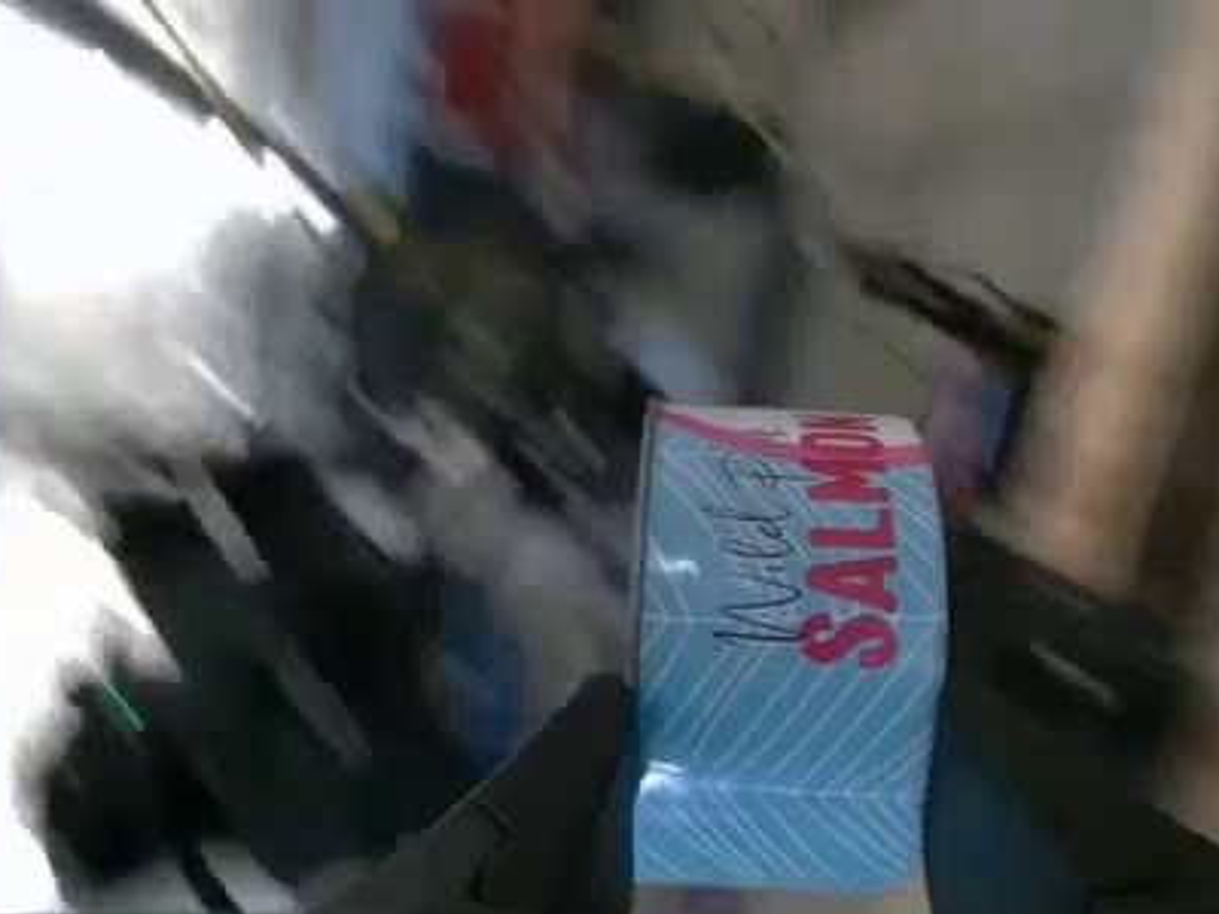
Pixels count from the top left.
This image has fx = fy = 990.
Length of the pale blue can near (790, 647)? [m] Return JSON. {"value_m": 0.056}
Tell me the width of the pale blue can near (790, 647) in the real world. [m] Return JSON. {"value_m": 0.032}
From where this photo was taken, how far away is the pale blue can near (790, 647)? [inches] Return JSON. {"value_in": 4.1}
